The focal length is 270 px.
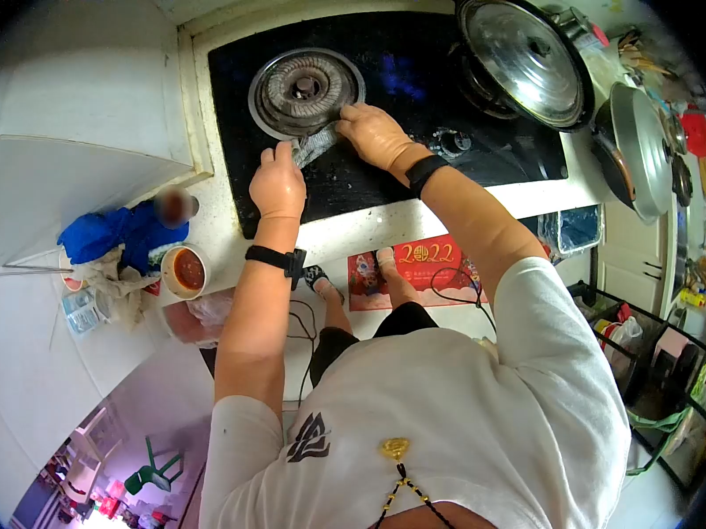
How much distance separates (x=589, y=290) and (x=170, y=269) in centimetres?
227.2

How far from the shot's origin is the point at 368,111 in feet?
1.22

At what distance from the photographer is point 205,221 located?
46.5 cm

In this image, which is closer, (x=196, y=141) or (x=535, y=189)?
(x=196, y=141)

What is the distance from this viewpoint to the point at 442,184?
0.33 m

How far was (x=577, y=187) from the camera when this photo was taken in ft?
1.66

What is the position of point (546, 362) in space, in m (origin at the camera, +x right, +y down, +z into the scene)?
(0.156, 0.074, 0.166)

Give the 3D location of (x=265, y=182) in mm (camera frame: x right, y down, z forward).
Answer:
(-132, -128, 388)

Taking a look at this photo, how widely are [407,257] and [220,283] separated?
974 millimetres

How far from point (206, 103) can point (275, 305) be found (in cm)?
42.7

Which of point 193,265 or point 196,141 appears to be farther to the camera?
point 193,265

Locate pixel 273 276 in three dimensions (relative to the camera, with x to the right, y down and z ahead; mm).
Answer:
(-107, 16, 358)

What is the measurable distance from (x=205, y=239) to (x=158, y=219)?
10.3 centimetres

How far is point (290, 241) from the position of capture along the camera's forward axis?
0.40 meters

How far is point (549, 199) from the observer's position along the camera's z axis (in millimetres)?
503

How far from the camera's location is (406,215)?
49.8cm

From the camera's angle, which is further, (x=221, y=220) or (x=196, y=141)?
(x=221, y=220)

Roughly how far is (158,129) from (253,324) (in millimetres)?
335

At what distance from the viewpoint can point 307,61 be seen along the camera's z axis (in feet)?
1.27

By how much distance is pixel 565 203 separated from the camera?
19.99 inches

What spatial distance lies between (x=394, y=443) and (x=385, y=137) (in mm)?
382
